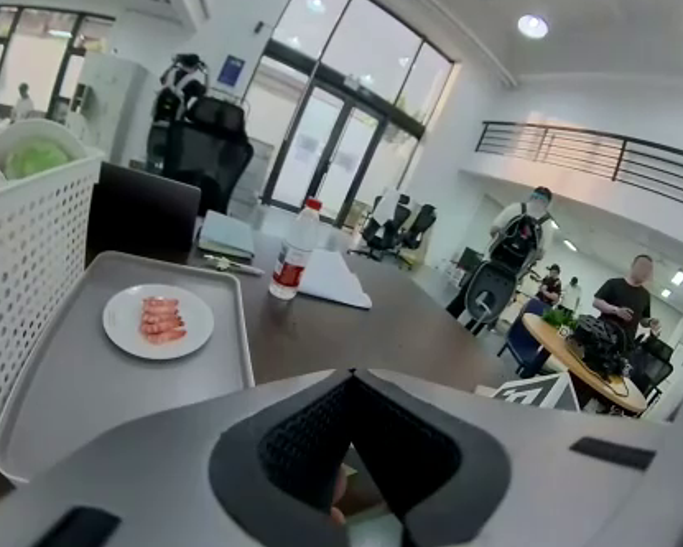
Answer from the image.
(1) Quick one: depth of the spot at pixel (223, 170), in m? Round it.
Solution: Around 1.25 meters
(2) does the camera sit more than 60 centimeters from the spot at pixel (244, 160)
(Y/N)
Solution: Y
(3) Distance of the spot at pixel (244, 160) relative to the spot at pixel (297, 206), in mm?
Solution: Around 3065 millimeters
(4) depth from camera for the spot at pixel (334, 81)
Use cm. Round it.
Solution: Around 339 centimeters
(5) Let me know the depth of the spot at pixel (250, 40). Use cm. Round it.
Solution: Around 254 centimeters
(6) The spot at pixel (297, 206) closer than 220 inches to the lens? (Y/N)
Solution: Y
